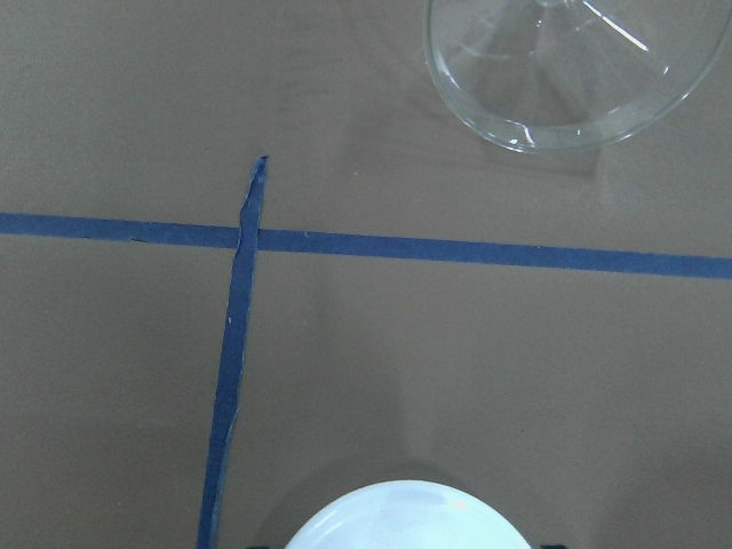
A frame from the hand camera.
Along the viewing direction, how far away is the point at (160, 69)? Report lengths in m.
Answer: about 0.252 metres
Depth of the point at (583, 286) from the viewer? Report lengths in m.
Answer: about 0.230 metres
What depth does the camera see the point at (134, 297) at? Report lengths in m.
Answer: about 0.224 metres
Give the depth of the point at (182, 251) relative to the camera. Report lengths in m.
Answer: about 0.230 metres
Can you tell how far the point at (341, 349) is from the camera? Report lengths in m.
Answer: about 0.221 metres
